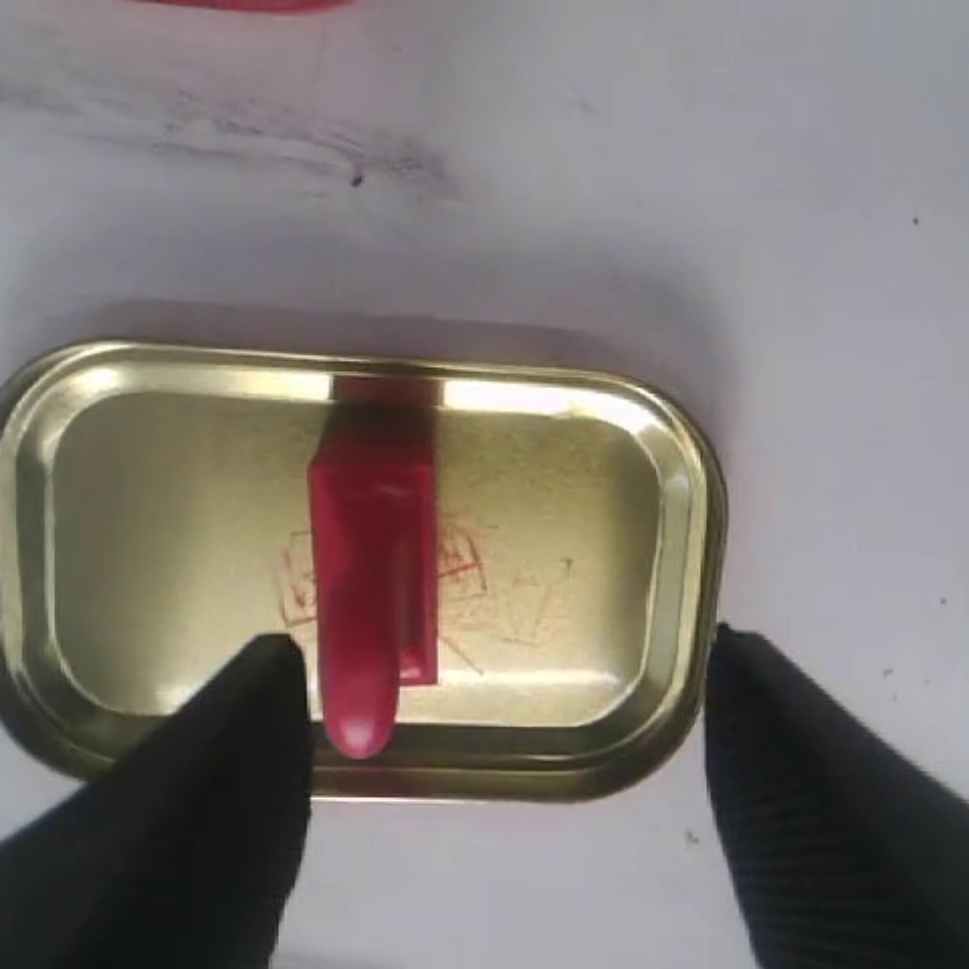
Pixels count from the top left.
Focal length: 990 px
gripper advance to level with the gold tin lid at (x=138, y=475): 0.07 m
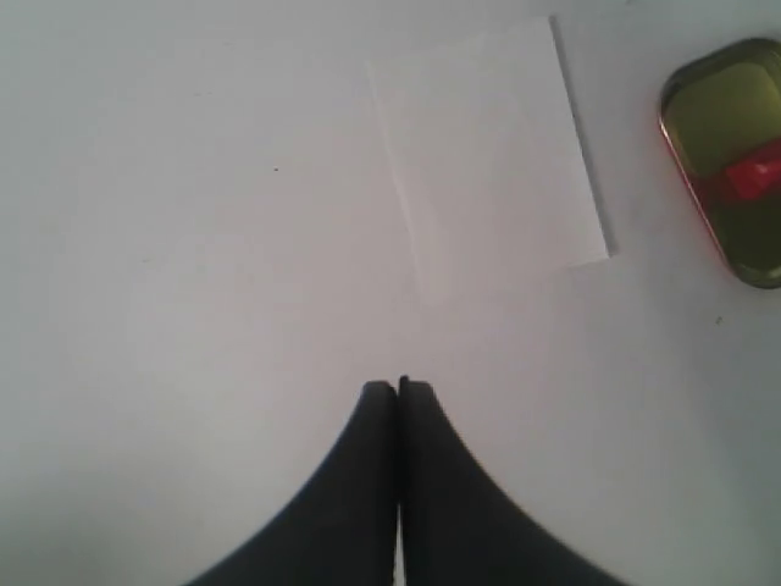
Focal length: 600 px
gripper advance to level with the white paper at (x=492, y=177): 0.24 m
